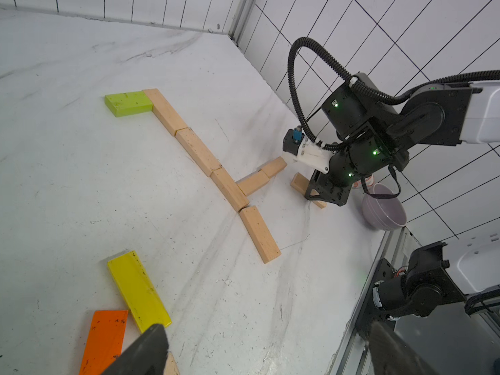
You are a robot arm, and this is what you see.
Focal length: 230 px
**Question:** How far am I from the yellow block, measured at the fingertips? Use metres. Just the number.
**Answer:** 0.203

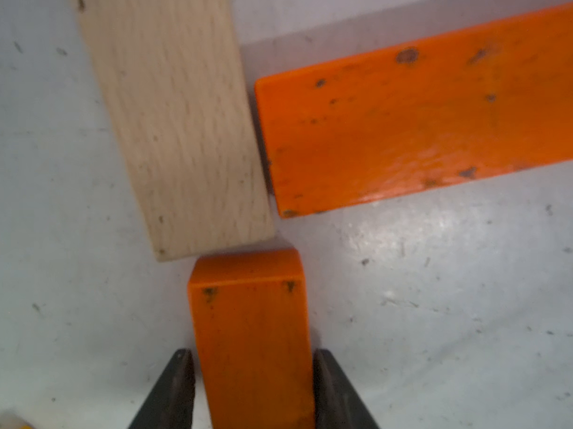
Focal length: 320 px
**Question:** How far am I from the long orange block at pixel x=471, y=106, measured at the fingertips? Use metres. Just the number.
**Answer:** 0.085

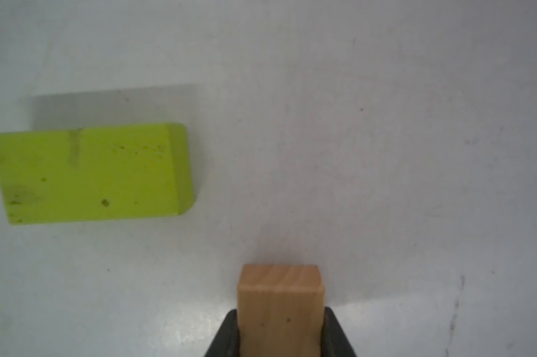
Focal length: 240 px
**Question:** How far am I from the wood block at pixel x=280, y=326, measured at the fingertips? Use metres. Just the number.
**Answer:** 0.017

